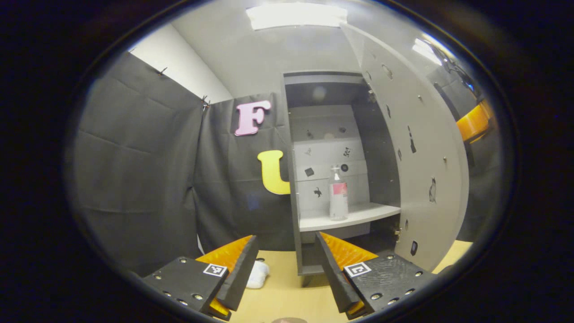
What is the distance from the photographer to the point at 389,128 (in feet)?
1.346

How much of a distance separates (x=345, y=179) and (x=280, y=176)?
0.412 metres

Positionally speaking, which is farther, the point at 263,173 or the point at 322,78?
the point at 263,173

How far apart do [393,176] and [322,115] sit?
1.799ft

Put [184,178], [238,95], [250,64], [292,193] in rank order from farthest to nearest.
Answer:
[238,95] → [250,64] → [184,178] → [292,193]

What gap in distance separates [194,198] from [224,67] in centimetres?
238.9

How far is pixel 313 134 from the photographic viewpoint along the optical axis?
767 mm

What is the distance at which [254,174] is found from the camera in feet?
3.133

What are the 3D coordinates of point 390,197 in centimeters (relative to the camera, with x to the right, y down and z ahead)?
(41.8, 15.5, 44.4)

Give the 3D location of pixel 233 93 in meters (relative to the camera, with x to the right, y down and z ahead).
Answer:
(-1.151, -1.737, 2.652)

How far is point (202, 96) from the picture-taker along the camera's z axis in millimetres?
1243

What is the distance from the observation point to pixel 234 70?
191.6 cm

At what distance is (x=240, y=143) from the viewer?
3.406 feet

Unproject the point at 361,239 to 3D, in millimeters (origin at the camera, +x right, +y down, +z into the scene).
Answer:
(381, 436, 550)

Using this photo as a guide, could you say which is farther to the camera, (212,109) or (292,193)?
(212,109)

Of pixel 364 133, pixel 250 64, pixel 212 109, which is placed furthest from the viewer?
pixel 250 64

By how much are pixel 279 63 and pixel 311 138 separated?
2.090 m

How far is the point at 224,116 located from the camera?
3.722 ft

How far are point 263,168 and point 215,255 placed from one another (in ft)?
2.843

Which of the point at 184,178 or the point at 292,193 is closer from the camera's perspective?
the point at 292,193

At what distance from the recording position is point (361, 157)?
2.270 ft

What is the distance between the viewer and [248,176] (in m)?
0.955

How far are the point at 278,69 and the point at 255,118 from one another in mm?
1738
